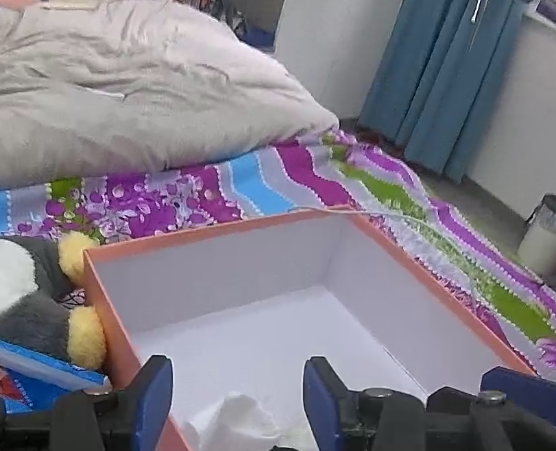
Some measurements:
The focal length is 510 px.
### At what distance from the camera does the orange box at (438, 291) appear (centimeters)?
49.7 cm.

### Can you see whether pixel (450, 44) or the bed at (254, 189) is farther from the camera?
Pixel (450, 44).

### Compute the depth of pixel (421, 147) in camera coordinates. (in centimeters)
241.3 cm.

